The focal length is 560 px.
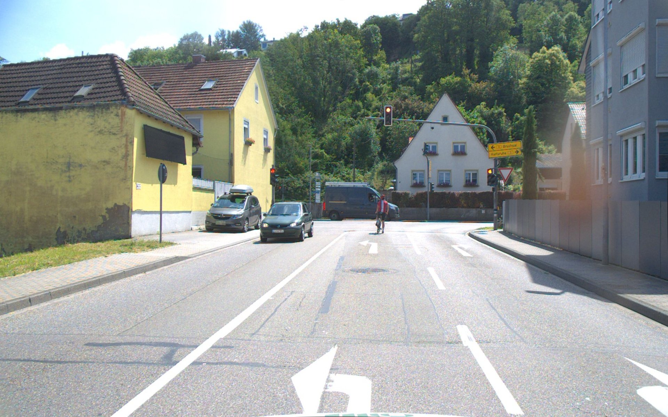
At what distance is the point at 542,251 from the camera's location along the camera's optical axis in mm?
16340

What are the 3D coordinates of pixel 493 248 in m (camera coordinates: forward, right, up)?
(18.72, 5.15, -1.39)

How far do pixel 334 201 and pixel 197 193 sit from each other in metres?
19.1

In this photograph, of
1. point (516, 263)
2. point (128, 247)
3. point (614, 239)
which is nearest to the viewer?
point (614, 239)

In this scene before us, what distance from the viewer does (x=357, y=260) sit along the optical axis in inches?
563

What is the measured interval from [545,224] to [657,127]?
474 centimetres

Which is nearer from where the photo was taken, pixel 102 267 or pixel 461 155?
pixel 102 267

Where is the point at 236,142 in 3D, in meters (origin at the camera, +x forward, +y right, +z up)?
(31.00, -5.67, 3.26)

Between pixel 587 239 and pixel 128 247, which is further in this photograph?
pixel 128 247

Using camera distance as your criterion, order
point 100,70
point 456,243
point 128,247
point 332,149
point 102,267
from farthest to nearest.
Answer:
1. point 332,149
2. point 100,70
3. point 456,243
4. point 128,247
5. point 102,267

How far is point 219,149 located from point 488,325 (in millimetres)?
25633

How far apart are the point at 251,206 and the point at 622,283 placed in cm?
1805

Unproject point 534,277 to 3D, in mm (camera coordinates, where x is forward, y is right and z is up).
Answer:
(11891, 4130, -1468)

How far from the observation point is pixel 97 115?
67.3ft

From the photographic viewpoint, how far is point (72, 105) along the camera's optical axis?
21229mm

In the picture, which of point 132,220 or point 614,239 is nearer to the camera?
point 614,239

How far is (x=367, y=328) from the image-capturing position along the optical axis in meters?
6.92

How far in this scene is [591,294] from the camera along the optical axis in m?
9.83

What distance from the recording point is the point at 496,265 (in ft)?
45.4

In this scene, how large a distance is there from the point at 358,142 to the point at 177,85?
42970mm

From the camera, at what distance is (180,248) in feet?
55.8

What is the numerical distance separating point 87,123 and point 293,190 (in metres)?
34.2

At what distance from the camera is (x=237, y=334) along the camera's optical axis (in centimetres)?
676
